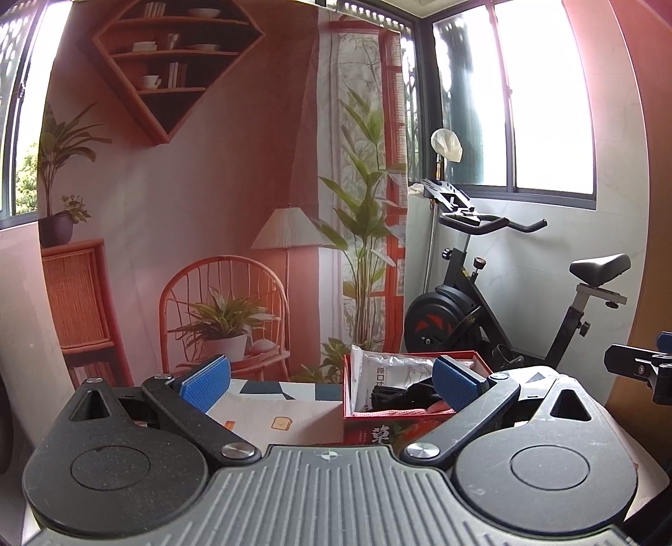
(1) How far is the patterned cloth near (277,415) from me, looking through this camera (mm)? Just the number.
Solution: 657
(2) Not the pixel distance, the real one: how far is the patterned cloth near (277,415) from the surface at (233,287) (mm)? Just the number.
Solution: 412
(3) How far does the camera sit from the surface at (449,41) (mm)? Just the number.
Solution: 1492
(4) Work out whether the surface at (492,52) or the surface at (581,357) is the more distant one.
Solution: surface at (492,52)
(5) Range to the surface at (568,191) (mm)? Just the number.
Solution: 1129
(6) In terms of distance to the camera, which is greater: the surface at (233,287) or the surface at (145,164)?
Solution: surface at (233,287)
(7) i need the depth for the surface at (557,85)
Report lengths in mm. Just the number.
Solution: 996
